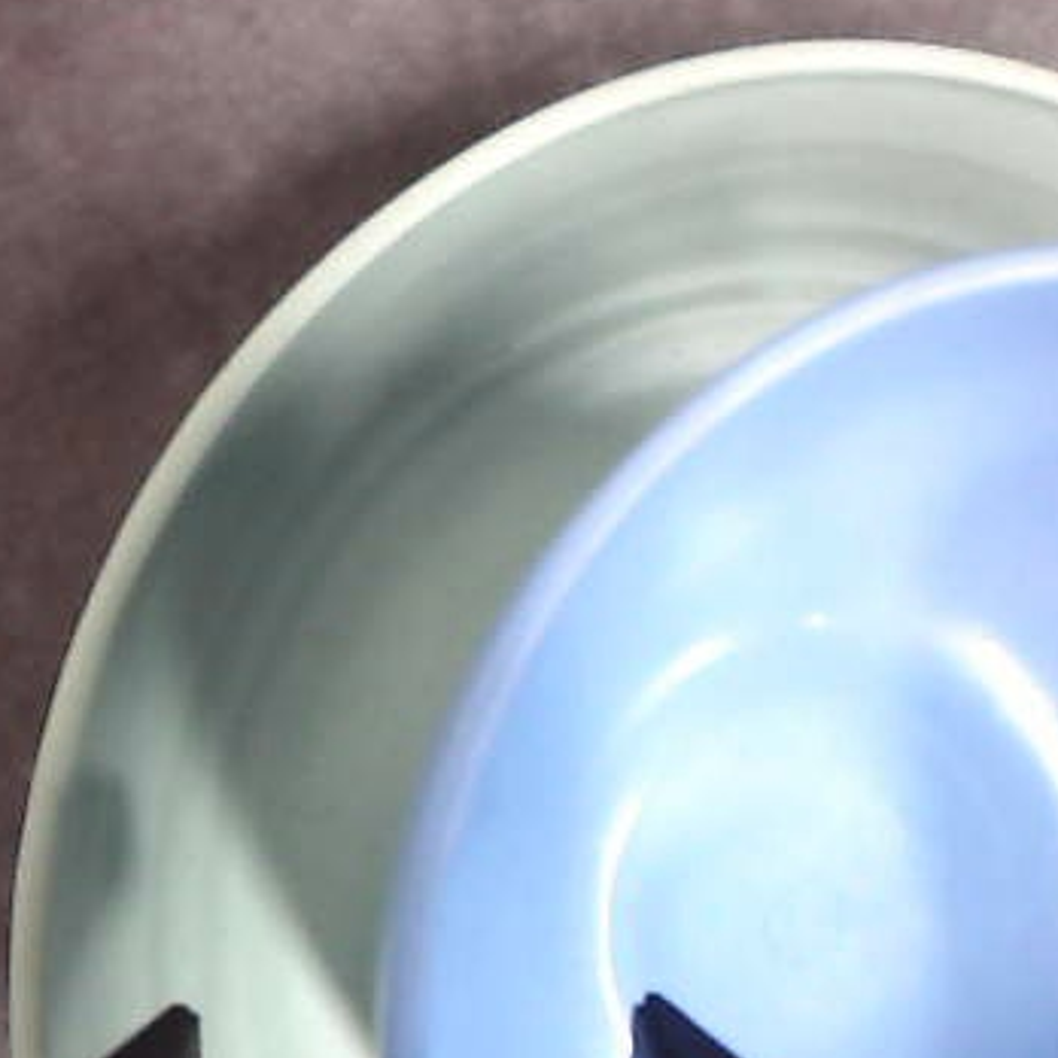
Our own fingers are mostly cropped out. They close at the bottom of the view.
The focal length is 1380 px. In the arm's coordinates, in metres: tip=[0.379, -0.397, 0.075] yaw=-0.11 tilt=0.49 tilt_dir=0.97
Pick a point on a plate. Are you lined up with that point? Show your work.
Plate: at (250, 679)
Where the gripper would land: (354, 991)
Gap right in the picture ≈ -0.013 m
Gap up in the picture ≈ 0.035 m
Picture right, in the arm's axes = (cos(yaw), sin(yaw)) = (cos(-0.11), sin(-0.11)) = (0.994, -0.110)
Picture up, in the arm's axes = (-sin(yaw), cos(yaw)) = (0.110, 0.994)
Move = gap right × picture right + gap up × picture up = -0.013 × (0.994, -0.110) + 0.035 × (0.110, 0.994) = (-0.009, 0.036) m
Target = tip + move = (0.379, -0.397) + (-0.009, 0.036) = (0.370, -0.361) m
Length of the move = √((-0.009)² + 0.036²) = 0.037 m
Lined up (within 0.02 m)? 0.037 ≥ 0.02, so no
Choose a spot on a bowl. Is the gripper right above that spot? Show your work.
Bowl: at (886, 834)
Where the gripper would land: (354, 991)
Gap right in the picture ≈ 0.066 m
Gap up in the picture ≈ 0.017 m
Picture right, in the arm's axes = (cos(yaw), sin(yaw)) = (cos(-0.11), sin(-0.11)) = (0.994, -0.110)
Picture up, in the arm's axes = (-sin(yaw), cos(yaw)) = (0.110, 0.994)
Move = gap right × picture right + gap up × picture up = 0.066 × (0.994, -0.110) + 0.017 × (0.110, 0.994) = (0.067, 0.010) m
Target = tip + move = (0.379, -0.397) + (0.067, 0.010) = (0.446, -0.387) m
Length of the move = √(0.067² + 0.010²) = 0.068 m
Lined up (within 0.02 m)? 0.068 ≥ 0.02, so no
